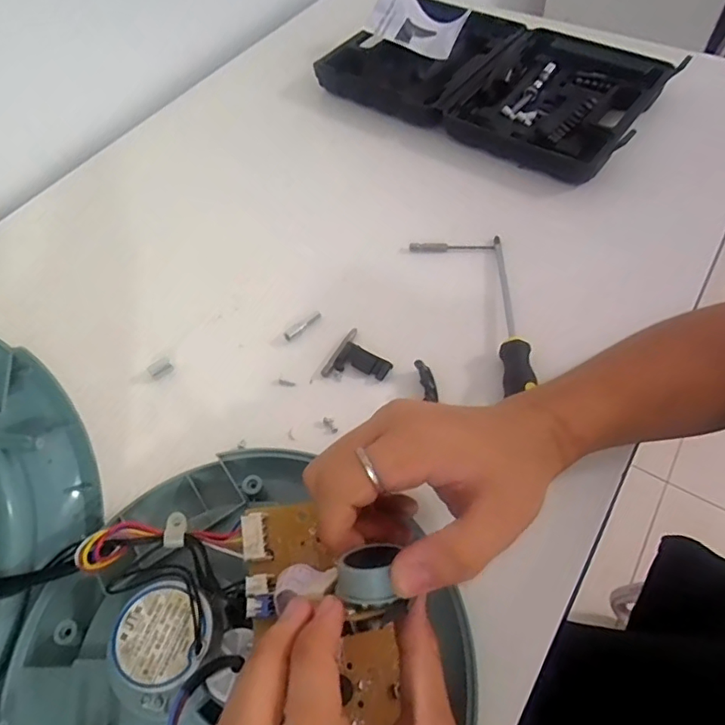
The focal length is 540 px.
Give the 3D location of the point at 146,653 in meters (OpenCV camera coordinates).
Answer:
(-0.103, 0.139, 0.259)

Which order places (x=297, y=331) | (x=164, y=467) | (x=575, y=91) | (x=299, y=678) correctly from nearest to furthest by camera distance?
(x=299, y=678) < (x=164, y=467) < (x=297, y=331) < (x=575, y=91)

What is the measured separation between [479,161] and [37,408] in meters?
0.441

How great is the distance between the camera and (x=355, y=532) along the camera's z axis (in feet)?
0.841

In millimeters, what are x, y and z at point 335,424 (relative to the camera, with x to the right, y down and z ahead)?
(-19, 44, 389)

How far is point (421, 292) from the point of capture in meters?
0.453

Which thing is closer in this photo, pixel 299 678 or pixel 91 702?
pixel 299 678

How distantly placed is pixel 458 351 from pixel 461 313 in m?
0.038

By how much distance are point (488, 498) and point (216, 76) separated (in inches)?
21.66

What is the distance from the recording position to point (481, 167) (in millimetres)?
536

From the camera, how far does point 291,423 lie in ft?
1.289

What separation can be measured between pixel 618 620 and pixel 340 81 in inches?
36.43

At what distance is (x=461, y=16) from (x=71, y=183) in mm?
470

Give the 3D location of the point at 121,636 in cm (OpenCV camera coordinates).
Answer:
(-11.7, 13.2, 26.2)

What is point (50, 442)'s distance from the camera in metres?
0.325

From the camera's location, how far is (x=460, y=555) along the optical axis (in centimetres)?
21.8

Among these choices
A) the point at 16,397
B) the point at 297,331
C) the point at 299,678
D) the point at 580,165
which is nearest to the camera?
the point at 299,678

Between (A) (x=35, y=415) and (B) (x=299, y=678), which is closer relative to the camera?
(B) (x=299, y=678)

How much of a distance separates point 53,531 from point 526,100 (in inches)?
22.47

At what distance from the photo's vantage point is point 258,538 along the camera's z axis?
0.986 ft

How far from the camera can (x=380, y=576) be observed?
22.4 cm

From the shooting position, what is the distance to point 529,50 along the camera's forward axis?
0.594m

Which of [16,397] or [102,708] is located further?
[16,397]
